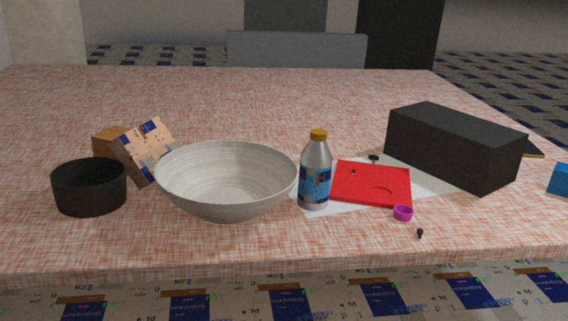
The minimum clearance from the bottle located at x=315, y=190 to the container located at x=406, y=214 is 11.8 centimeters.
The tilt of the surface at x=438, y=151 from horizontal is 90°.
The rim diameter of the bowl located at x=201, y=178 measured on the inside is 24.1 centimeters.
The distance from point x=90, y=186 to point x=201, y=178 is 20.6 centimeters.
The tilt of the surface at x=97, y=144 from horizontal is 90°.
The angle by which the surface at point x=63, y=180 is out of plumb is 3°.
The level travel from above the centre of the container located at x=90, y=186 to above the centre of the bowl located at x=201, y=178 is 24.1 centimeters.
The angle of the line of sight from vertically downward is 65°.
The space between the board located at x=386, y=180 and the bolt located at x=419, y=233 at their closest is 6.7 centimeters.
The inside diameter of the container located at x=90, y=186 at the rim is 11.8 centimeters.
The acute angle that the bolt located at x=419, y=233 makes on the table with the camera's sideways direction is 74°.
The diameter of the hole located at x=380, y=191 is 4.3 centimeters.
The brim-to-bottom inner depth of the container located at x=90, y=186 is 5.5 centimeters.
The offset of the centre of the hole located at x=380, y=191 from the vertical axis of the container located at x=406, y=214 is 7.8 centimeters.
